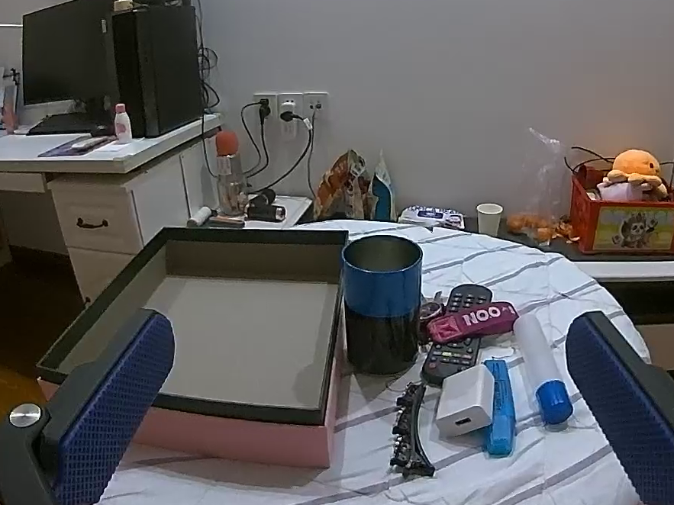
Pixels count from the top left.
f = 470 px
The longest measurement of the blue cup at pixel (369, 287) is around 12.1 cm.
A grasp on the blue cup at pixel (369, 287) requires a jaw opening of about 6.0 cm.
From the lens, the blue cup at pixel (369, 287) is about 35.6 cm away.
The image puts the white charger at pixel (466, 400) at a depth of 31.1 cm.
